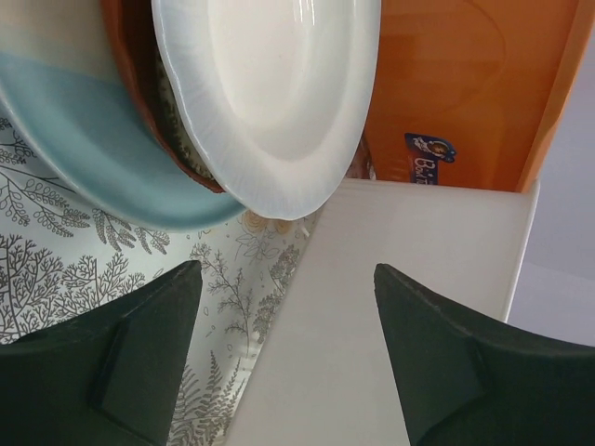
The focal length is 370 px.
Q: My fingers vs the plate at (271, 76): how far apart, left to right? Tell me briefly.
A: 0.010 metres to the left, more or less.
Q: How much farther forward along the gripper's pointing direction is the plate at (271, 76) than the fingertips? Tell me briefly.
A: 0.112 metres or so.
